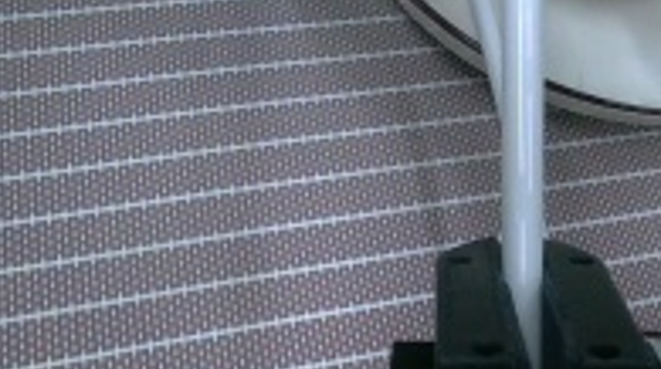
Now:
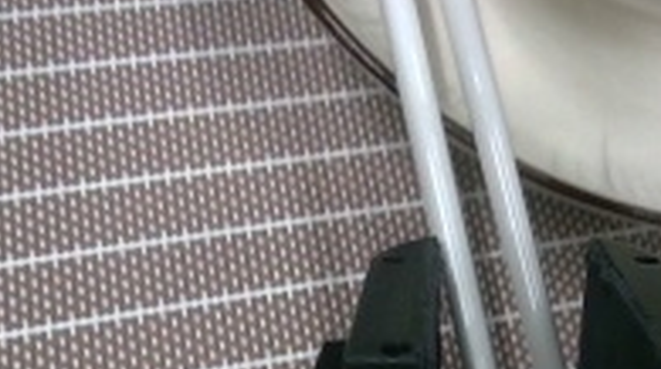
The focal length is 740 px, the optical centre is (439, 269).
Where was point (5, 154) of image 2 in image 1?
[185, 87]
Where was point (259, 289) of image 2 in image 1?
[356, 170]
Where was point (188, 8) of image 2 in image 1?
out of view
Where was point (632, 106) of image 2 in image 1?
[597, 53]
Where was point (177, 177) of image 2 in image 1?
[298, 101]
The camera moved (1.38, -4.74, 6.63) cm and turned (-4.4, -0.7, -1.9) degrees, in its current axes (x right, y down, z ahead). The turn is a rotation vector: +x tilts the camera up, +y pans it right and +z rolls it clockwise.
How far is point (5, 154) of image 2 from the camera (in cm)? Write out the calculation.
Match in image 1: (185, 87)
Lens distortion: small
With the camera's turn undone = (185, 87) rotated by (4.4, 0.7, 1.9) degrees = (197, 18)
Parallax in x = 197 − 5 = 192 px
Pixels from centre = 197 − 439 = -242 px
Depth = (focal length × move right − pixels from centre × move ahead) / parallax = (740 × 1.38 − (-242) × 6.63) / 192 = (1021.2 − (-1604.46)) / 192 = 2625.66 / 192 = 13.7 cm
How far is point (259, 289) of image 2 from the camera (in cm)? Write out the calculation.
Match in image 1: (356, 170)
Lens distortion: small
With the camera's turn undone = (356, 170) rotated by (4.4, 0.7, 1.9) degrees = (368, 109)
Parallax in y = 109 − 289 = -180 px
Pixels from centre = 109 − 269 = -160 px
Depth = (focal length × move down − pixels from centre × move ahead) / parallax = (740 × (-4.74) − (-160) × 6.63) / (-180) = (-3507.6 − (-1060.8)) / (-180) = -2446.8 / (-180) = 13.6 cm
